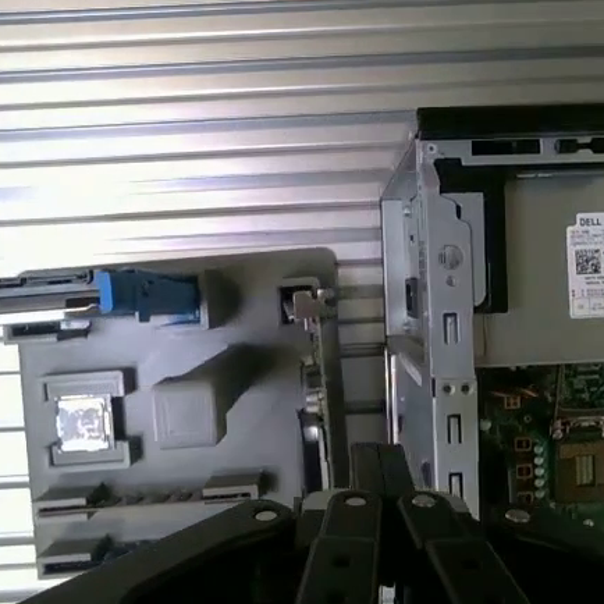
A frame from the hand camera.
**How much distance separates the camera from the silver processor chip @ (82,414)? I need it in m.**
0.36 m

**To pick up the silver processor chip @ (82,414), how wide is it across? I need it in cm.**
4 cm

